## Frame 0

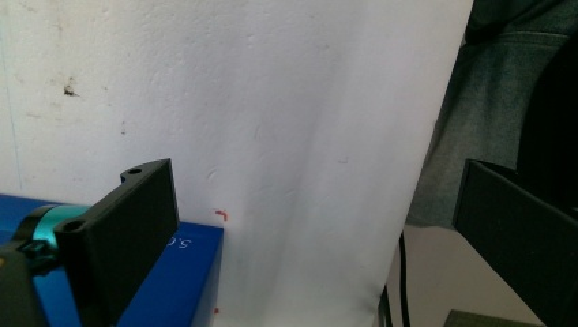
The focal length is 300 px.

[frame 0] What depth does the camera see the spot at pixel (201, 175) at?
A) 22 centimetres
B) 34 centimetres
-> A)
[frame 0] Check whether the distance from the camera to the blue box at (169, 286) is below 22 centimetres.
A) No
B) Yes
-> B)
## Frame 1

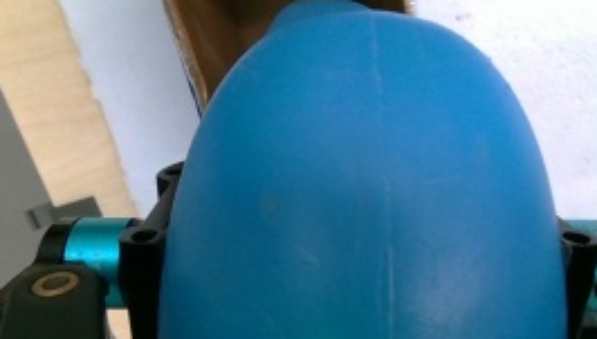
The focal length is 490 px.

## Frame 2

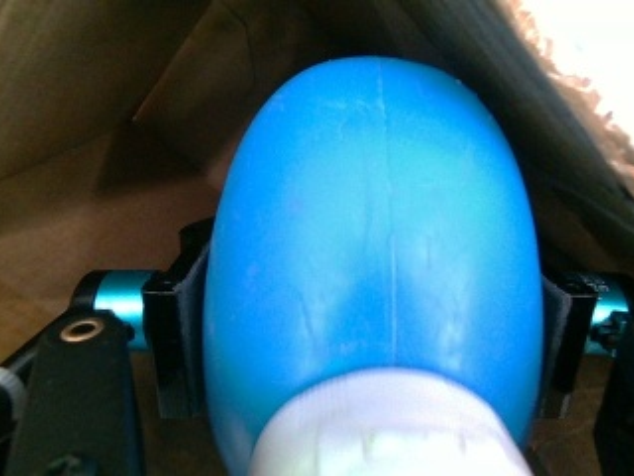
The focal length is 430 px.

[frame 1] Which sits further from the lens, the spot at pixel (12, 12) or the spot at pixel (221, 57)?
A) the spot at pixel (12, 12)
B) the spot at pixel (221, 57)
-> A)
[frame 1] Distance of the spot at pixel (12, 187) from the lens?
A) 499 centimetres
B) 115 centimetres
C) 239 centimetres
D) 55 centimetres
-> B)
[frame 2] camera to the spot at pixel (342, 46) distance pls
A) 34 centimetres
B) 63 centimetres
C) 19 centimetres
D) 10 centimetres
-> C)
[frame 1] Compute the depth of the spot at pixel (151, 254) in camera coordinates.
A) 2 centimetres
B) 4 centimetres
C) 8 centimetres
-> C)
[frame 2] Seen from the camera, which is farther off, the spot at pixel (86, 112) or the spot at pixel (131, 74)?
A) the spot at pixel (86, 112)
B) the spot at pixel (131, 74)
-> B)
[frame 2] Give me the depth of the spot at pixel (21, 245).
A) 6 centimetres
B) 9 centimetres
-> B)
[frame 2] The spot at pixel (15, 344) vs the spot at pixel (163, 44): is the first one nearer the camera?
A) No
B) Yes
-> B)
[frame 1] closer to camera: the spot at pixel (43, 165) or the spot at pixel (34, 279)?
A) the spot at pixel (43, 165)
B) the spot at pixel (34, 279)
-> B)
